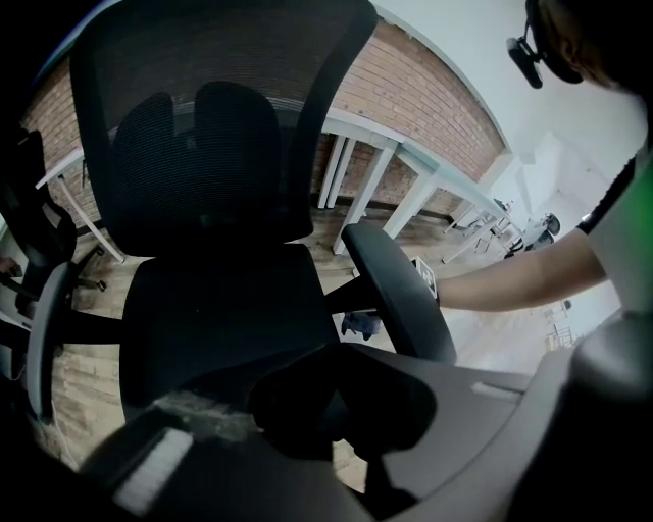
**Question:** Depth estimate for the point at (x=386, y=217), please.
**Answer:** 146.3 cm

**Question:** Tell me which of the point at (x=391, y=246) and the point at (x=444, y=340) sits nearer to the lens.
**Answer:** The point at (x=444, y=340)

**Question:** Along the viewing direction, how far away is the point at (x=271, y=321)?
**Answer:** 27.7 cm

